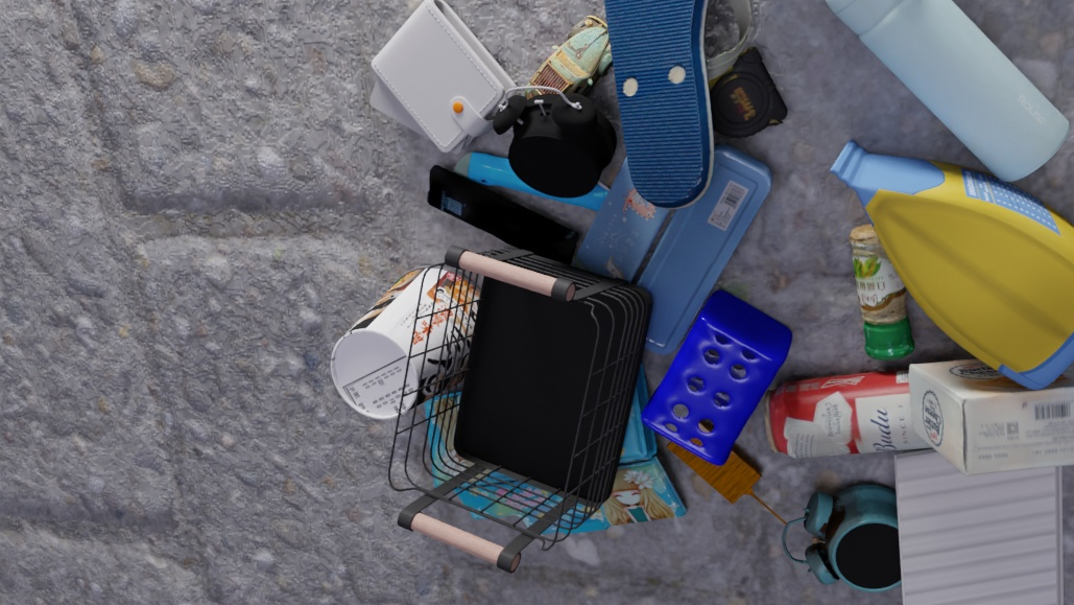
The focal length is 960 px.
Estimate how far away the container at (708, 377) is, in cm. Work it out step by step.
Edge pixels: (757, 309), (679, 446)
Real size across the view ~ 13.7 cm
Size in pixels = sqrt((757 - 679)**2 + (446 - 309)**2) = 158 px
Distance = focal length * real size / size in pixels = 960 * 13.7 / 158 = 83.2 cm
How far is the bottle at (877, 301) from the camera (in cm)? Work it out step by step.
Edge pixels: (869, 224), (890, 361)
Real size across the view ~ 11.4 cm
Size in pixels = sqrt((890 - 869)**2 + (361 - 224)**2) = 139 px
Distance = focal length * real size / size in pixels = 960 * 11.4 / 139 = 78.7 cm
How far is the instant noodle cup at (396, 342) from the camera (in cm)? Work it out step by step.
Edge pixels: (475, 278), (348, 406)
Real size across the view ~ 16.6 cm
Size in pixels = sqrt((475 - 348)**2 + (406 - 278)**2) = 180 px
Distance = focal length * real size / size in pixels = 960 * 16.6 / 180 = 88.5 cm
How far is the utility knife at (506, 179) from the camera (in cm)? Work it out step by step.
Edge pixels: (457, 162), (605, 197)
Real size across the view ~ 13.7 cm
Size in pixels = sqrt((605 - 457)**2 + (197 - 162)**2) = 152 px
Distance = focal length * real size / size in pixels = 960 * 13.7 / 152 = 86.5 cm
